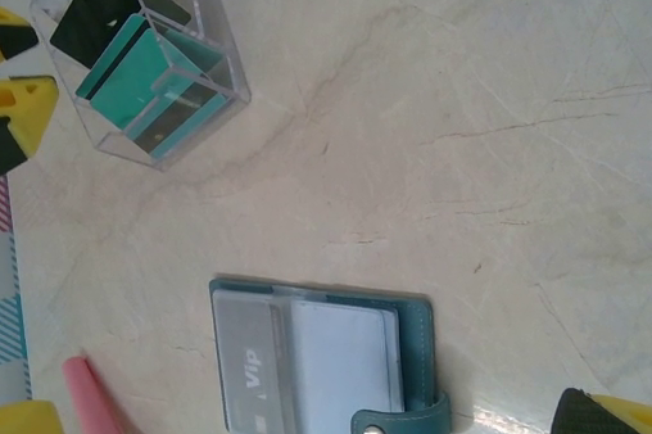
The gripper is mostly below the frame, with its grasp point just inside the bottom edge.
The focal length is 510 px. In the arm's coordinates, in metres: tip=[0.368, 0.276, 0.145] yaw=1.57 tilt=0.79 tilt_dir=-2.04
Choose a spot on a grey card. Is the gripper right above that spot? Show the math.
Grey card: at (250, 373)
Going straight down, the gripper lands at: (542, 291)
Error right in the picture ≈ -0.161 m
Error up in the picture ≈ -0.074 m
Picture right, in the arm's axes = (cos(yaw), sin(yaw)) = (cos(1.57), sin(1.57)) = (0.001, 1.000)
Picture up, in the arm's axes = (-sin(yaw), cos(yaw)) = (-1.000, 0.001)
Move = error right · picture right + error up · picture up = -0.161 · (0.001, 1.000) + (-0.074) · (-1.000, 0.001) = (0.074, -0.161) m
Target = tip + move = (0.368, 0.276) + (0.074, -0.161) = (0.442, 0.115) m
Length of the move = √(0.074² + (-0.161)²) = 0.177 m
Lined up (within 0.02 m)? 0.177 ≥ 0.02, so no
